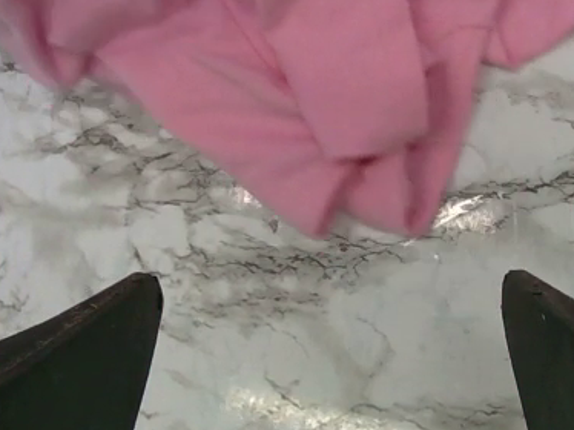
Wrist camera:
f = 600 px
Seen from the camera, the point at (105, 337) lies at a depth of 12.2 centimetres.
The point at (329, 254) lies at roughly 30.2 centimetres from the camera.
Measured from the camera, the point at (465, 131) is 27.4 centimetres away.
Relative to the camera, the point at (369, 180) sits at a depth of 28.0 centimetres.
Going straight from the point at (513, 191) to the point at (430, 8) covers 9.2 centimetres.
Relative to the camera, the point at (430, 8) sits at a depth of 27.0 centimetres.
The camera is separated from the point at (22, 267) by 40.3 centimetres.
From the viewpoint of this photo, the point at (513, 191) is 26.2 centimetres away.
